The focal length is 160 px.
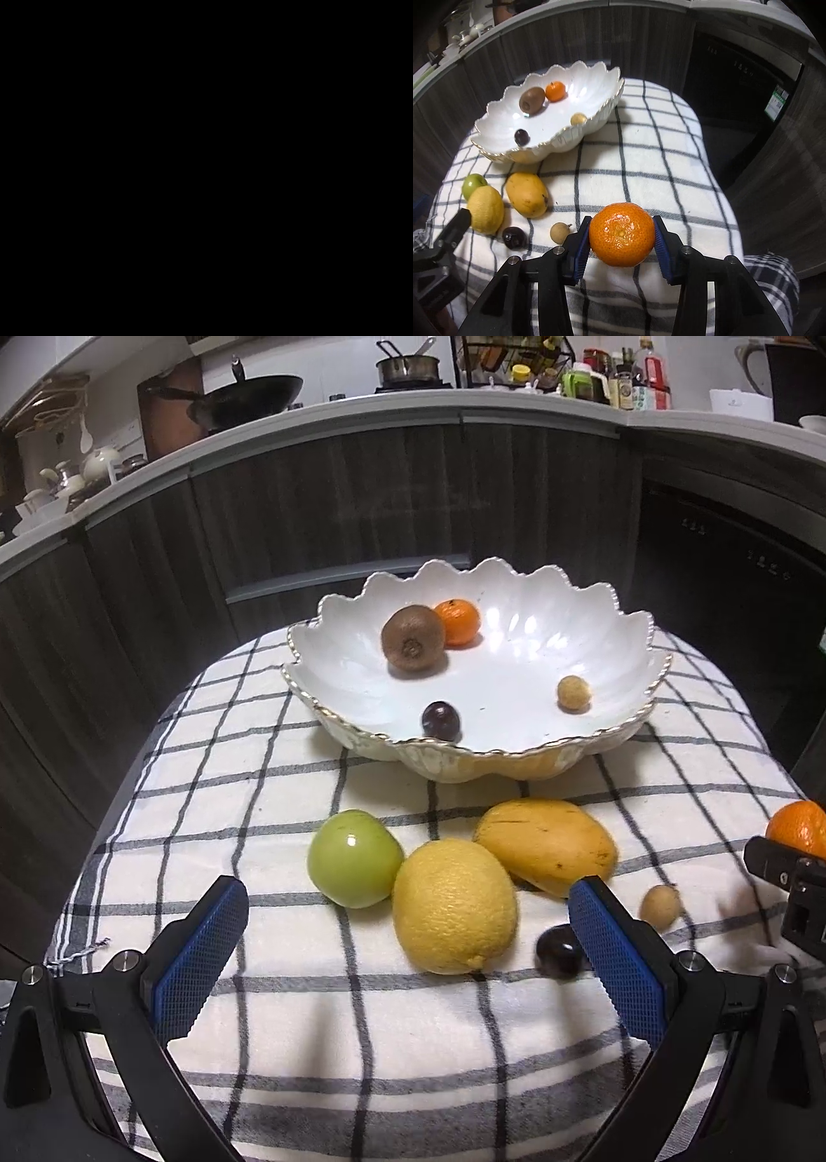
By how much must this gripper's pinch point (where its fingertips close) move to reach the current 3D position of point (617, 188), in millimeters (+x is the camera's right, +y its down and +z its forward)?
(-7, -23, 62)

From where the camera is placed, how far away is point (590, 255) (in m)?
0.147

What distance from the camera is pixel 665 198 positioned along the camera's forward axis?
183mm

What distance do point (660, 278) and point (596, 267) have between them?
0.066 m

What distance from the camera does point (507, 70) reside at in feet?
1.912

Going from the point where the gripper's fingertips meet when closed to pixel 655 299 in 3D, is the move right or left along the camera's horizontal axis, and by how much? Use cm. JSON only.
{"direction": "right", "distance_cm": 3.0}

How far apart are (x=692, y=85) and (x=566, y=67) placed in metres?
0.666

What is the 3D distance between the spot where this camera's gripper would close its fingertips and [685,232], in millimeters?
77

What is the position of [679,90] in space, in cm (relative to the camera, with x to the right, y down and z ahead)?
(33.1, -50.6, 77.7)

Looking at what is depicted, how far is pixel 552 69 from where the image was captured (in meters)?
0.288

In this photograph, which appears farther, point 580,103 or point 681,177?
point 580,103

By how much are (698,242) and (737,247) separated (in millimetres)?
59

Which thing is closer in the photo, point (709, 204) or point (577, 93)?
point (709, 204)

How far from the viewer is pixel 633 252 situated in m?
0.085

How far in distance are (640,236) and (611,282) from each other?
0.078 m

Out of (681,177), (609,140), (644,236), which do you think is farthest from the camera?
(609,140)

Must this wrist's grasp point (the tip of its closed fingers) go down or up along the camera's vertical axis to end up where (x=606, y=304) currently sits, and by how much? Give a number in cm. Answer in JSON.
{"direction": "down", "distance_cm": 8.3}

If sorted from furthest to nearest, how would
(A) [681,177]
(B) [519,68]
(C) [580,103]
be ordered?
(B) [519,68] → (C) [580,103] → (A) [681,177]

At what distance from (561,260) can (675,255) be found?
58mm

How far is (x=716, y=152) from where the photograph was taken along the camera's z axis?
593mm

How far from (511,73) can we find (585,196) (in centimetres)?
96.5

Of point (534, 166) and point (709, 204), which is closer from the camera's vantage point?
point (709, 204)

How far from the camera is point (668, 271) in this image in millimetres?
66

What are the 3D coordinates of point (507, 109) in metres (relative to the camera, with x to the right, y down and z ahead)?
(-0.253, -0.150, 0.257)

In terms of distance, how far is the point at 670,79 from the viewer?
2.380ft

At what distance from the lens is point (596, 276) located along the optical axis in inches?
5.18

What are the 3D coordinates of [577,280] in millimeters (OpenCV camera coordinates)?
(-21, 48, 62)
